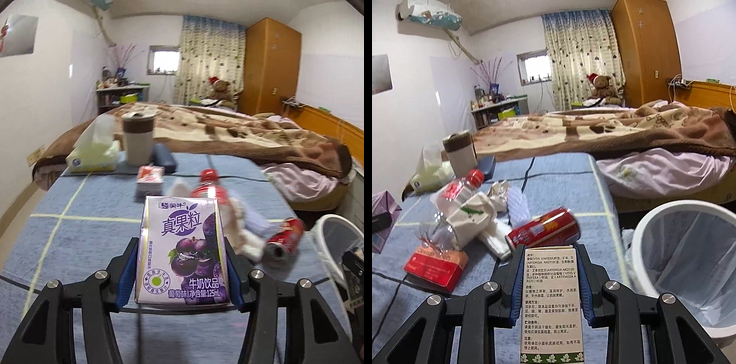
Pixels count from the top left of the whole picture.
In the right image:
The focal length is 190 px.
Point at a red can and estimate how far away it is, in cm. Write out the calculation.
Location: (545, 230)
Endpoints: (507, 237), (577, 223)
Span in the image = sqrt((577 - 507)^2 + (237 - 223)^2) = 71 px
Physical span: about 8.6 cm
Distance = focal length * physical span / span in the image = 190 * 8.6 / 71 = 23.0 cm
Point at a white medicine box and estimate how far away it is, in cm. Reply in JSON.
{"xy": [552, 307], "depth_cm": 8.5}
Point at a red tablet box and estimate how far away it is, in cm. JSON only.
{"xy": [436, 267], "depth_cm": 21.9}
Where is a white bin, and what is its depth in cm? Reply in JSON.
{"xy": [703, 267], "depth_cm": 25.7}
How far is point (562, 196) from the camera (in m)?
0.352
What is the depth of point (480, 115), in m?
2.356
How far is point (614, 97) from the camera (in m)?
2.183
